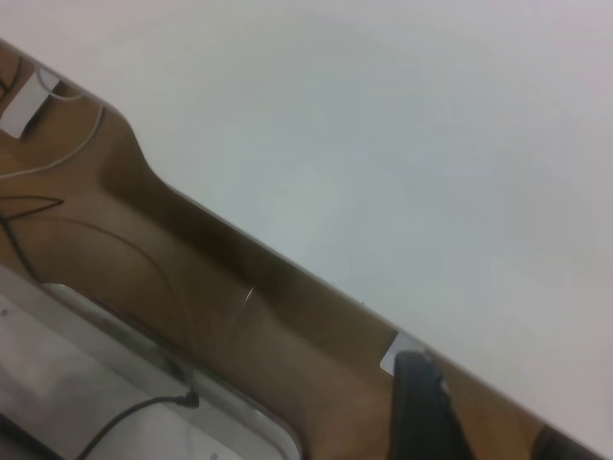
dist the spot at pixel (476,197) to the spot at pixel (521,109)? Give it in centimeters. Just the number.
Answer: 6.8
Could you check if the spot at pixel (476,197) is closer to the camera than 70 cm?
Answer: yes
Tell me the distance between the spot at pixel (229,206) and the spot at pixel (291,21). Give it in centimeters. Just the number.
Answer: 13.9
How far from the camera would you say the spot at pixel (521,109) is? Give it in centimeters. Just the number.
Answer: 39.2
